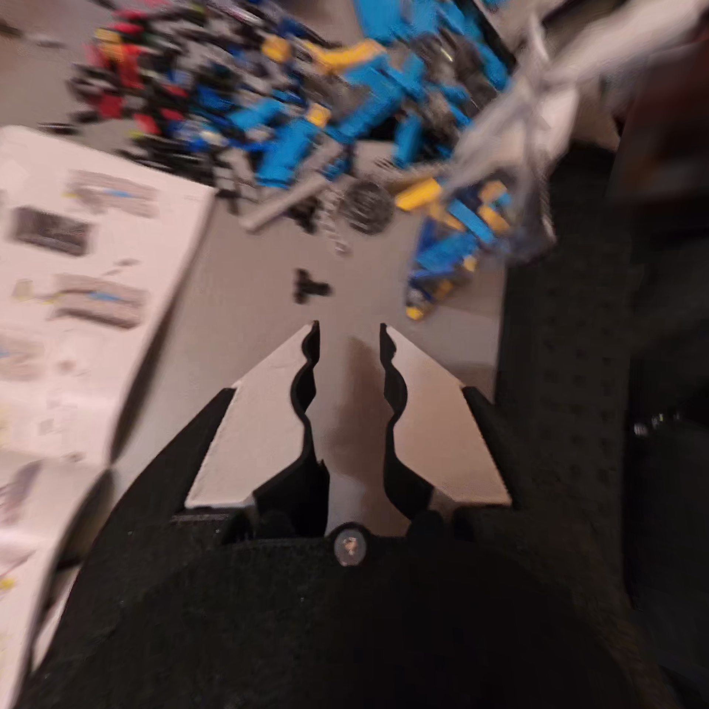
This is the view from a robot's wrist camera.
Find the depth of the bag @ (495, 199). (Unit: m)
roughly 0.172 metres
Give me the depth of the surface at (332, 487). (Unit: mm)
roughly 189 millimetres
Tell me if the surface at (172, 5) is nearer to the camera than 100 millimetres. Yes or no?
no
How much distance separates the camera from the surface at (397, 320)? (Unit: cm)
roughly 21.9 centimetres
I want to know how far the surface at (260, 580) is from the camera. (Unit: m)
roughly 0.047 metres
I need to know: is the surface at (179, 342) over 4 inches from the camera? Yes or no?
yes
